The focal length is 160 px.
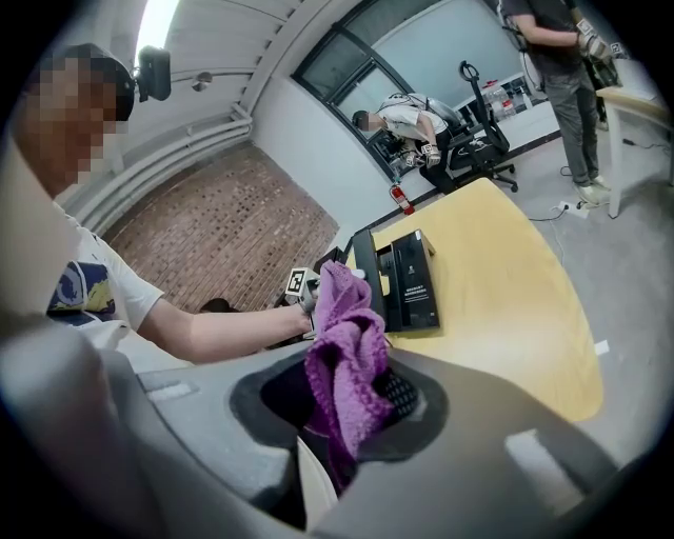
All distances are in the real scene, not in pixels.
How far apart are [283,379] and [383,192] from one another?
2.25 m

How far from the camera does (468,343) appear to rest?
0.595ft

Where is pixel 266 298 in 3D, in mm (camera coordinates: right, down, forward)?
(-783, 313, 1557)

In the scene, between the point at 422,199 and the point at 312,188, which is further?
the point at 312,188

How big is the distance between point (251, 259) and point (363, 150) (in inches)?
73.72

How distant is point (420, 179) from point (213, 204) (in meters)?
2.36

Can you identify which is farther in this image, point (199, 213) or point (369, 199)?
point (369, 199)

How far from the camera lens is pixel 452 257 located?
0.975 feet

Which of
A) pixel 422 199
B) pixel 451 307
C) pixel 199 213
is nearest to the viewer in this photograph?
pixel 451 307

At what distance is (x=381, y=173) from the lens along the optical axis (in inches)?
72.42

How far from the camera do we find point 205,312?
29.93 inches

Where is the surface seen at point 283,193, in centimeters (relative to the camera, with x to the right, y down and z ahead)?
(-82.4, -107.4, 206.1)

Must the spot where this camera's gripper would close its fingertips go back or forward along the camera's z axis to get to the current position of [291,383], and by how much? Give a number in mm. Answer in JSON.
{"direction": "back", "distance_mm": 38}

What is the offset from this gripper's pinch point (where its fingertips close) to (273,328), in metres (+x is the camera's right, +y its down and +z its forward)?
(-0.132, 0.070, 0.190)

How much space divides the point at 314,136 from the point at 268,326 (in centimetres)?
226.8

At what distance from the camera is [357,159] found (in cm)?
174.7

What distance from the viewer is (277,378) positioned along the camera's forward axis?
6.5 cm

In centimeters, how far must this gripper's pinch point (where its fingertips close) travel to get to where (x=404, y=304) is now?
19.1

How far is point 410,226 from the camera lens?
0.50 meters

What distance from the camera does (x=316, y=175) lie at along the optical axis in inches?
81.45

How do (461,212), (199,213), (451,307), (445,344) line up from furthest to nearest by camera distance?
(199,213)
(461,212)
(451,307)
(445,344)

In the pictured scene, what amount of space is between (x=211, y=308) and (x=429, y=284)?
113.5 cm

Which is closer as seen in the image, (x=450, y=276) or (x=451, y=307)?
(x=451, y=307)

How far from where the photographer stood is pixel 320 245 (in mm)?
2260

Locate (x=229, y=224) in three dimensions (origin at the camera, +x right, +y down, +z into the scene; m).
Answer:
(-1.212, -0.472, 1.469)

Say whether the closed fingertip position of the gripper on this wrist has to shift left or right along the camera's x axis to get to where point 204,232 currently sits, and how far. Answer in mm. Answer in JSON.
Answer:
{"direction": "left", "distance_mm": 1359}

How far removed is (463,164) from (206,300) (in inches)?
103.83
